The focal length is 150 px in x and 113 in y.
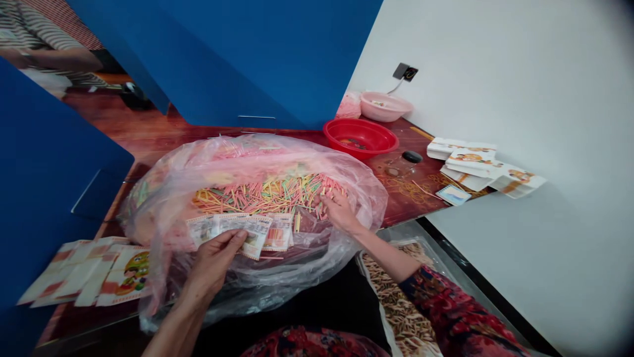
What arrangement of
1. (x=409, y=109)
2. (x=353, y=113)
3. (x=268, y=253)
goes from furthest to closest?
1. (x=409, y=109)
2. (x=353, y=113)
3. (x=268, y=253)

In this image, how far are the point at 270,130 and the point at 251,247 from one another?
61.5cm

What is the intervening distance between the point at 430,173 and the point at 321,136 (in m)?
0.526

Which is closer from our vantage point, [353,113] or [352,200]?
[352,200]

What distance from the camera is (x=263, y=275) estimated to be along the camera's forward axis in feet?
0.970

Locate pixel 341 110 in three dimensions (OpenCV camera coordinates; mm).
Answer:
(145, -441, 758)

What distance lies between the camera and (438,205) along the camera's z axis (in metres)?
0.547

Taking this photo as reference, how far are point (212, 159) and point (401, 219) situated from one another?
23.11 inches

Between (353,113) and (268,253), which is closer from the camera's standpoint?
(268,253)

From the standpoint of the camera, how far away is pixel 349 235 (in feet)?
1.073

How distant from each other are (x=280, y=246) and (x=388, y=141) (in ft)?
2.175

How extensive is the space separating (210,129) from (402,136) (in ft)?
3.229

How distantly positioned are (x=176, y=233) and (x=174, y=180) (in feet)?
0.486

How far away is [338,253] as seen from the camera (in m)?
0.327

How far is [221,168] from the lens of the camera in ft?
1.176

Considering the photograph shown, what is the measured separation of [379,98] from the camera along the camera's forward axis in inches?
40.83

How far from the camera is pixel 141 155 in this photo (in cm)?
50.4

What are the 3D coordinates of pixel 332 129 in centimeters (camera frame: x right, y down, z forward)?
(9.6, -29.8, 71.5)

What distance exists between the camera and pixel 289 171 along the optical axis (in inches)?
18.85

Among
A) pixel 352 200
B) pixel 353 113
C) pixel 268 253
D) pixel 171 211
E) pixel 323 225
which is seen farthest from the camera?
pixel 353 113

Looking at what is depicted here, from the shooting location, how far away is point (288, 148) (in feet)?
1.582

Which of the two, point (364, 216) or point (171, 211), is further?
point (364, 216)

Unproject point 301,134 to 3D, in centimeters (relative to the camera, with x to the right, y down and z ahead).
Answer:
(-4.9, -27.6, 73.4)
